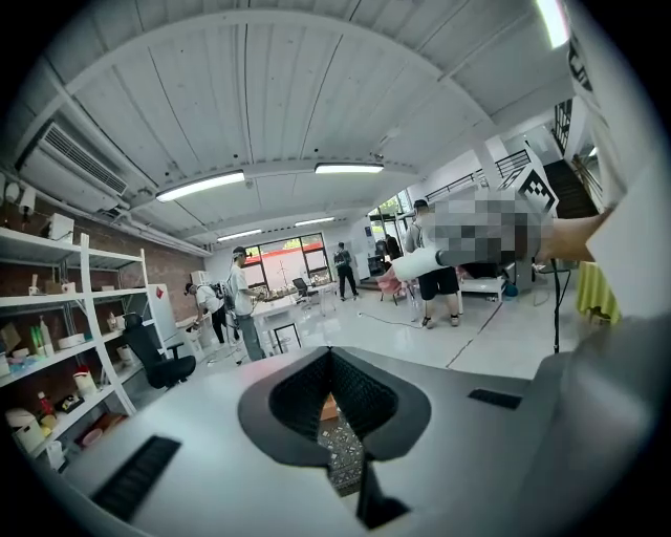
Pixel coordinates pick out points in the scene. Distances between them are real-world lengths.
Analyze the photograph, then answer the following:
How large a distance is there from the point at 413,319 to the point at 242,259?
102.25 inches

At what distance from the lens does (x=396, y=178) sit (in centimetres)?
331.4

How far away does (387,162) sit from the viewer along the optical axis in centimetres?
262.7

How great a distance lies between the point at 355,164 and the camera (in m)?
2.07

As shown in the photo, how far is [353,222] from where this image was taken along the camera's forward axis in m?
4.93

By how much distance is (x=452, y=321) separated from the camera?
166.1 centimetres

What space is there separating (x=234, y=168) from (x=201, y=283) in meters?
3.29

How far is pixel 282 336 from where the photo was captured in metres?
2.85

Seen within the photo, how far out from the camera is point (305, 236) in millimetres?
4813

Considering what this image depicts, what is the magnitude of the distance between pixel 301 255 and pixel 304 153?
3112 millimetres

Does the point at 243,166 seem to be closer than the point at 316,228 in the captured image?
Yes

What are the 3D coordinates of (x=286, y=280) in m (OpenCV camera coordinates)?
(-1.342, 0.356, 4.675)

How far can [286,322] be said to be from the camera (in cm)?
199.2

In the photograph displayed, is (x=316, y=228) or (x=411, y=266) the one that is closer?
(x=411, y=266)

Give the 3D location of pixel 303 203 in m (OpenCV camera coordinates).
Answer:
(-0.688, -1.625, 3.753)

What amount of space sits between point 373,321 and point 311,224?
11.412ft

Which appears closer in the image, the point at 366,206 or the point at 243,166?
the point at 243,166

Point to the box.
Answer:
(327, 406)
